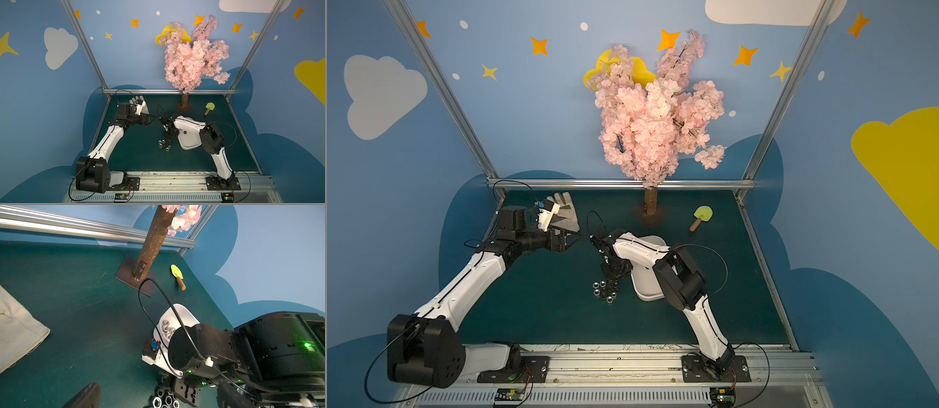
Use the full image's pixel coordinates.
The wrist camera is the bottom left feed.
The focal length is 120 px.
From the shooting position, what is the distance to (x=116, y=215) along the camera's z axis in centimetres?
38.4

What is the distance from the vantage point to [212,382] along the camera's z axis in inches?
6.89

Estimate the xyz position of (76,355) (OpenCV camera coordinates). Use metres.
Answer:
(-0.180, 0.094, 0.235)

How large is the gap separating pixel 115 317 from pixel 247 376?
29.7 cm

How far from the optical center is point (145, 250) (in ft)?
1.166

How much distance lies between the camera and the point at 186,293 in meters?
0.569

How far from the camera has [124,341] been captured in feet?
0.995

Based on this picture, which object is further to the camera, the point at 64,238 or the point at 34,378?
the point at 64,238

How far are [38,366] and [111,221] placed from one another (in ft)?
1.316

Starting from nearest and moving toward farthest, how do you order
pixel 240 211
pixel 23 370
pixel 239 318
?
pixel 23 370
pixel 240 211
pixel 239 318

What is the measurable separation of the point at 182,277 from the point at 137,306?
31.1cm

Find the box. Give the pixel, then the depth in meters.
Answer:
[182,310], 0.423 meters

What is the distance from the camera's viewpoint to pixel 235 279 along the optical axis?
2.077 ft

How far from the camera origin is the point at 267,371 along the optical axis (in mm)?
136

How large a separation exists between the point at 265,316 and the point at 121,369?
283 millimetres

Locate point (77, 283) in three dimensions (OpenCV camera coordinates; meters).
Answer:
(-0.223, -0.055, 0.309)

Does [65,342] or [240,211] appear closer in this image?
[65,342]

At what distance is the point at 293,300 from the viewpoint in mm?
522
